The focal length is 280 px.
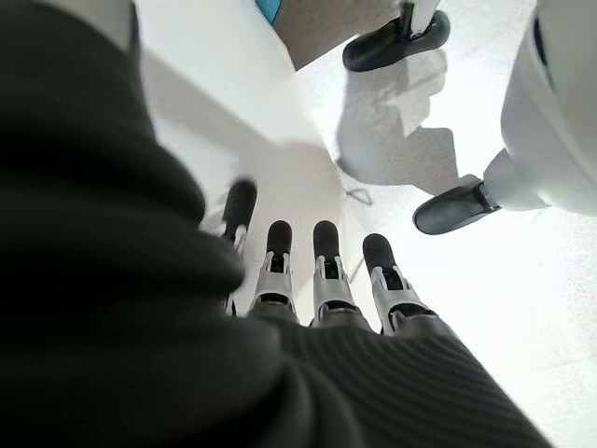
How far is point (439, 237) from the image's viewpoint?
1.723 ft

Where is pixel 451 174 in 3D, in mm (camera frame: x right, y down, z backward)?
(326, -99, -511)

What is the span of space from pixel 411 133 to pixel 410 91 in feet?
0.262

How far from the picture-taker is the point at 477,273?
0.507m

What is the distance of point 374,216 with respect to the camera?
0.563 metres

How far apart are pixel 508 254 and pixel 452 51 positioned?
0.379 metres

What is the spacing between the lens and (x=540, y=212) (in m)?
0.468

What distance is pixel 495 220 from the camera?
19.37 inches

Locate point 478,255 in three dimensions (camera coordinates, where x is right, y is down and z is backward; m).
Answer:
(0.370, 0.051, -0.505)

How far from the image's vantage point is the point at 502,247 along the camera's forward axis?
0.491 meters

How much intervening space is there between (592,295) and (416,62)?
0.508 metres

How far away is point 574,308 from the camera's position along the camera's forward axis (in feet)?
1.501

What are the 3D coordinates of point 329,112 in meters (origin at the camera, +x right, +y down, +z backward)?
(0.116, -0.245, -0.589)

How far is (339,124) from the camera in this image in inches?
22.94

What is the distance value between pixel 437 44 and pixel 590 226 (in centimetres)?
40.1

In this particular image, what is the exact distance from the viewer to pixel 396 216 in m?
0.548

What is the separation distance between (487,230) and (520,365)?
251 millimetres

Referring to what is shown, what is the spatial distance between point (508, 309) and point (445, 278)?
11.3 cm
